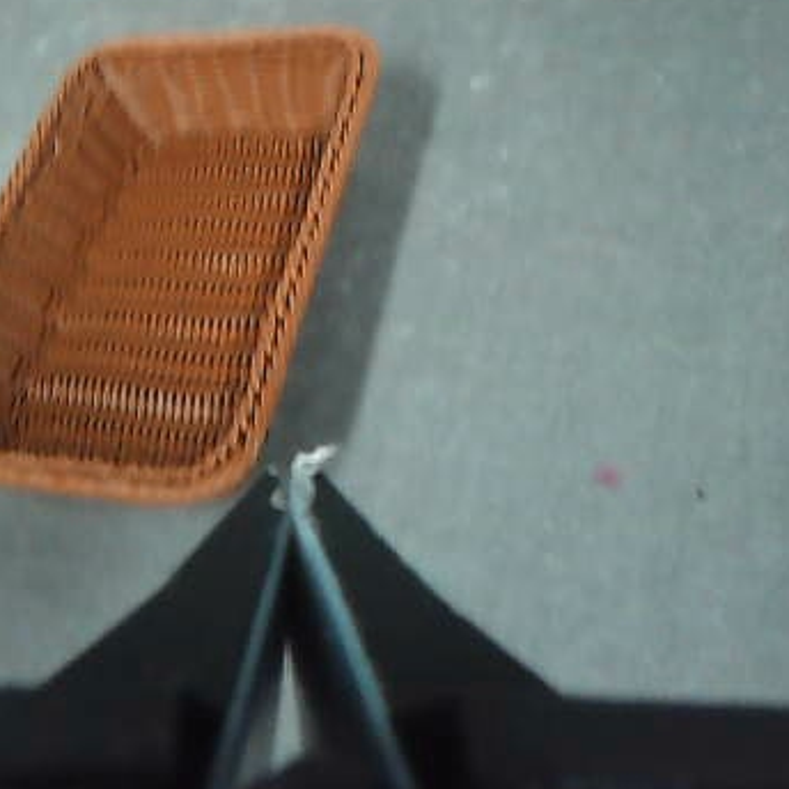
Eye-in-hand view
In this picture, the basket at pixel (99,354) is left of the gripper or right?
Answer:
Left
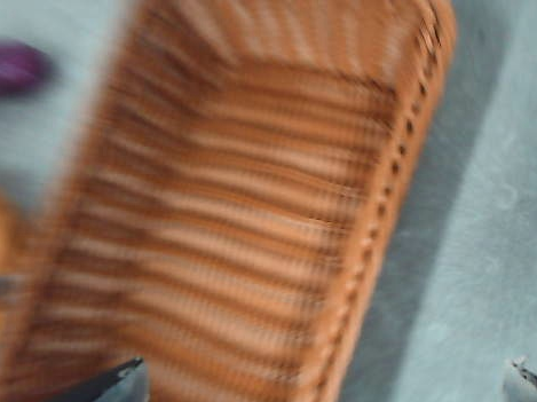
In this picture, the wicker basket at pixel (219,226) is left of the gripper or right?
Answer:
Left
